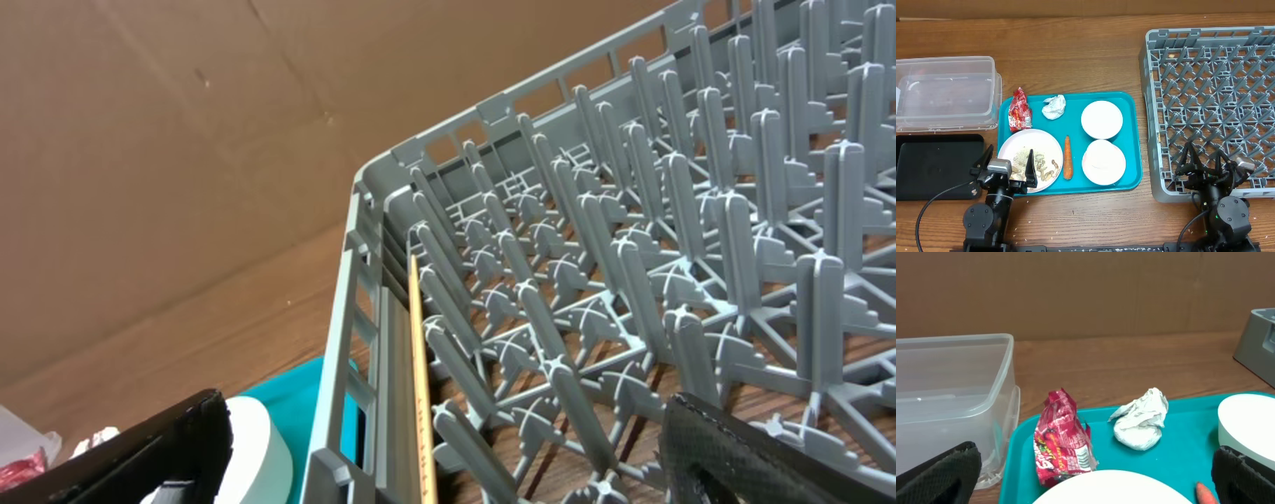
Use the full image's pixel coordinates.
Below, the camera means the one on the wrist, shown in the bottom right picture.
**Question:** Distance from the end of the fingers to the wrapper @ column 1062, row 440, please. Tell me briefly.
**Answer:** roughly 20.5 cm

